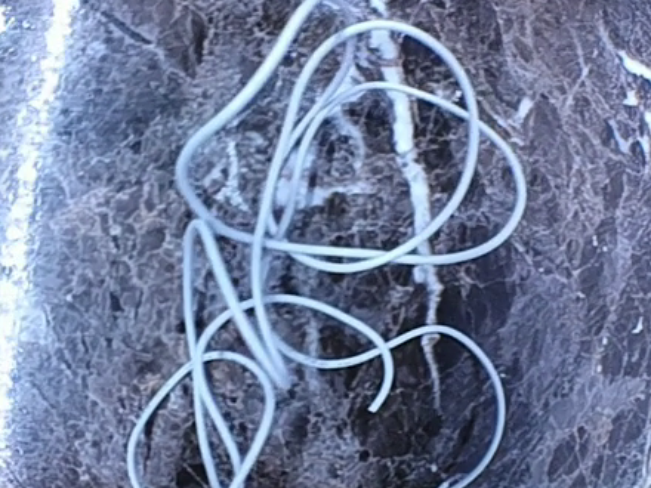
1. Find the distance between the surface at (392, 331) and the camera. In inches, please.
5.1 inches.
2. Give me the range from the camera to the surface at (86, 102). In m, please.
0.114 metres.
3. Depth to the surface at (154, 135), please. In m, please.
0.118 metres.
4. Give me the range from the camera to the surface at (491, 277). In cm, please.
13.5 centimetres.
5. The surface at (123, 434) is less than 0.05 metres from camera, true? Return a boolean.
False
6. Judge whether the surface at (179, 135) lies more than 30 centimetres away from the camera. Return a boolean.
False
